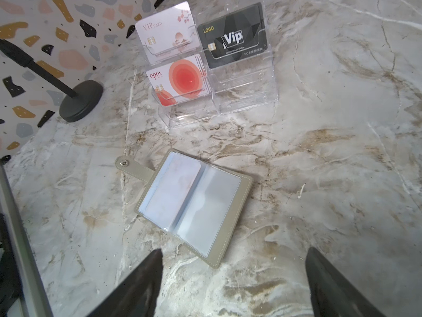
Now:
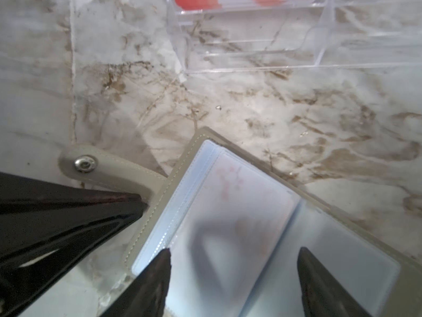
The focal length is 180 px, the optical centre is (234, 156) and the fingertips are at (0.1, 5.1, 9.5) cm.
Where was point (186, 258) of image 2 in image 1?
[159, 198]
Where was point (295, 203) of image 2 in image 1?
[202, 166]
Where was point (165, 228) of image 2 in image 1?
[152, 190]
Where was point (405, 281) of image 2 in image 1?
[242, 184]
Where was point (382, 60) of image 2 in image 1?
[245, 106]
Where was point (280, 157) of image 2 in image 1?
[204, 153]
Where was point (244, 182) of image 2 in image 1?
[183, 163]
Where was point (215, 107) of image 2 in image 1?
[179, 139]
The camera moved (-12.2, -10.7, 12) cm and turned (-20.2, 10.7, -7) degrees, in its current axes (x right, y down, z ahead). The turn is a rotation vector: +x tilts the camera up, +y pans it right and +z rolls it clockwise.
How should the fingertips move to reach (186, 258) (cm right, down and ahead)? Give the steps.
Same point in image 1: (159, 198)
Lens distortion: small
Without the rotation = (159, 198) rotated by (20.2, -10.7, 7) degrees = (116, 122)
Disparity in y = 122 - 258 = -136 px
Pixels from centre = 122 - 156 = -34 px
Depth = (focal length * move down - pixels from centre * move ahead) / disparity = (180 * (-10.7) - (-34) * 12) / (-136) = (-1926 - (-408)) / (-136) = -1518 / (-136) = 11.2 cm
Right of the camera ~ -3.0 cm
Down from the camera ~ 5.9 cm
From the fingertips = (right, down, depth) - fingertips = (-3.0, 5.9, 11.2) - (0.1, 5.1, 9.5) = (-3.1, 0.8, 1.7) cm
Is that point where the fingertips would close? maybe
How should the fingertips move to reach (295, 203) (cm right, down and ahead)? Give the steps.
Same point in image 1: (202, 166)
Lens distortion: small
Without the rotation = (202, 166) rotated by (20.2, -10.7, 7) degrees = (166, 93)
Disparity in x = 166 - 295 = -129 px
Pixels from centre = 166 - 234 = -68 px
Depth = (focal length * move right - pixels from centre * move ahead) / disparity = (180 * (-12.2) - (-68) * 12) / (-129) = (-2196 - (-816)) / (-129) = -1380 / (-129) = 10.7 cm
Right of the camera ~ 3.6 cm
Down from the camera ~ 2.6 cm
From the fingertips = (right, down, depth) - fingertips = (3.6, 2.6, 10.7) - (0.1, 5.1, 9.5) = (3.5, -2.5, 1.2) cm
Is that point where the fingertips would close? no
